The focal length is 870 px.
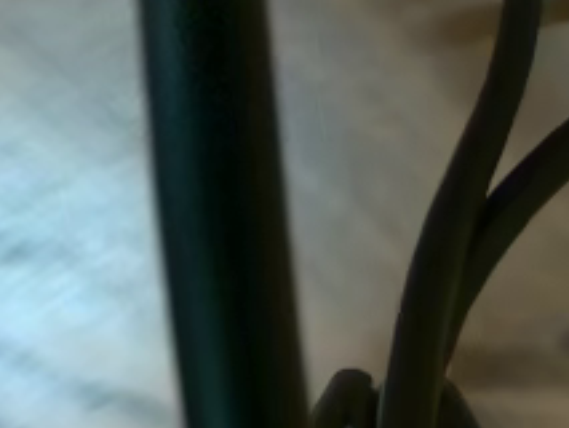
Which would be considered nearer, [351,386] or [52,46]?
[351,386]

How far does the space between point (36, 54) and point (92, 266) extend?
3.5cm

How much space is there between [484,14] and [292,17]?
0.089 feet

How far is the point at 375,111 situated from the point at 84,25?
1.68 inches

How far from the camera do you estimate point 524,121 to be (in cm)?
12.5

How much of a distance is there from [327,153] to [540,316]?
1.79 inches

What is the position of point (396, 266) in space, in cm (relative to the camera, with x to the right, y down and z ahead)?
(1.8, 0.8, 13.9)

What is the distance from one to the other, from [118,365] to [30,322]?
0.016 meters

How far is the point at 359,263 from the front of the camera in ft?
0.455

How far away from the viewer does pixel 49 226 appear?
140 mm

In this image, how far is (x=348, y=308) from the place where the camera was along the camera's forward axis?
143 millimetres

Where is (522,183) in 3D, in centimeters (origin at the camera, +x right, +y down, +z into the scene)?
(3.5, -0.4, 12.6)

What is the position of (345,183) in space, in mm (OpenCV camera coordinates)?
(10, -5, 132)

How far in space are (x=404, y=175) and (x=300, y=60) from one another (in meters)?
0.024

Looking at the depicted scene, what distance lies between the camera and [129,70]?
0.415 ft

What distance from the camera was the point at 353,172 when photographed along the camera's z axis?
131 millimetres

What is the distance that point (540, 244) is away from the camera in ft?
0.441

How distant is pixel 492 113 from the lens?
0.383ft

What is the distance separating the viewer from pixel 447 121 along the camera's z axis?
126 mm
